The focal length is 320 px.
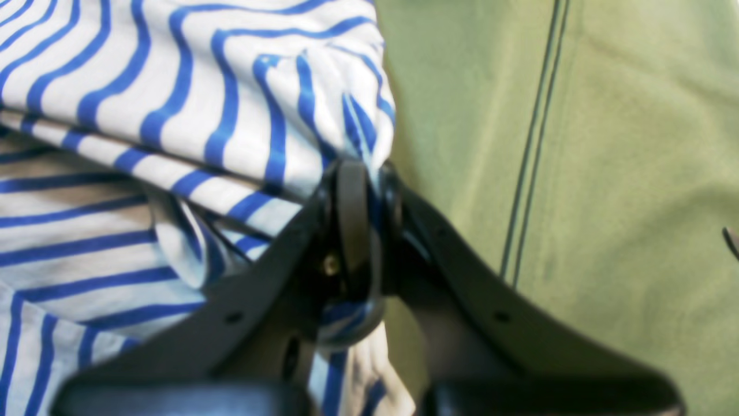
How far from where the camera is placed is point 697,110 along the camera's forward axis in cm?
18.8

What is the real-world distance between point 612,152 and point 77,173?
0.887 feet

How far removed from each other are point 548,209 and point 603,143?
2.14 inches

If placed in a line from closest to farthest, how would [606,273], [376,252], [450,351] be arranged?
[450,351] < [376,252] < [606,273]

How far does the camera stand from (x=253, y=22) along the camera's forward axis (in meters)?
0.138

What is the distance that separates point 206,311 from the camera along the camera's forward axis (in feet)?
0.198

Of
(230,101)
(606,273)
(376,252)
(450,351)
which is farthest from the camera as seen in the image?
(606,273)

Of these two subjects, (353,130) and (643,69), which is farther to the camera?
(643,69)

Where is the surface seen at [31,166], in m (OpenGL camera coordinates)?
(-0.149, 0.019, -0.137)

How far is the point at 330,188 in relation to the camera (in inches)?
3.95

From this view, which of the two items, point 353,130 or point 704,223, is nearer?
point 353,130

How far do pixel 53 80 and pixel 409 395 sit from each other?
0.636ft

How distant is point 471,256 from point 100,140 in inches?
5.67

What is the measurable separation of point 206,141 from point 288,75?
41mm

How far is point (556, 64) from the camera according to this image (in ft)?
0.604

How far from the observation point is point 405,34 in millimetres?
176

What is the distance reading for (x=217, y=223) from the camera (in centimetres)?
12.5

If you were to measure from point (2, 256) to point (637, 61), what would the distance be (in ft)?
1.114

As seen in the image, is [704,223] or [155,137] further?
[704,223]

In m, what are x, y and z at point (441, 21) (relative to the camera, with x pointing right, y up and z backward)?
(0.041, 0.107, -0.180)

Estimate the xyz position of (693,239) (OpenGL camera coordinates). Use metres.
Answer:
(0.180, -0.017, -0.173)

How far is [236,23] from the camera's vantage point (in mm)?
136

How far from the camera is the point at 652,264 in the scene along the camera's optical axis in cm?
16.8
